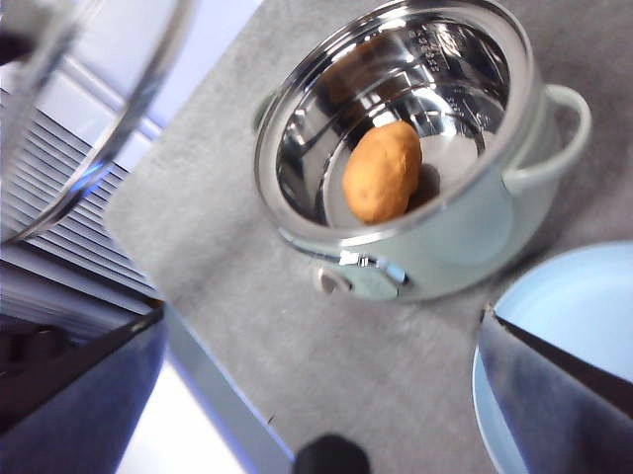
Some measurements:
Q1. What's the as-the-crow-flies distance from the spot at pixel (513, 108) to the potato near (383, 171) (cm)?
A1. 11.3 centimetres.

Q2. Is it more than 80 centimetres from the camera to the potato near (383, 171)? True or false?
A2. False.

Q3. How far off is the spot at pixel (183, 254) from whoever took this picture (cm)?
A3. 62.1 centimetres.

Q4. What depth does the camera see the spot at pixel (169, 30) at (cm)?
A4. 24.8 centimetres.

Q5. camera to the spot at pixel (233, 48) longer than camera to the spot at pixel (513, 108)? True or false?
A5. True.

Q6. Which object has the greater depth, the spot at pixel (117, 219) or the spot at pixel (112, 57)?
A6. The spot at pixel (112, 57).

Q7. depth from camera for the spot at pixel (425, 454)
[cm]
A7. 35.2 centimetres.

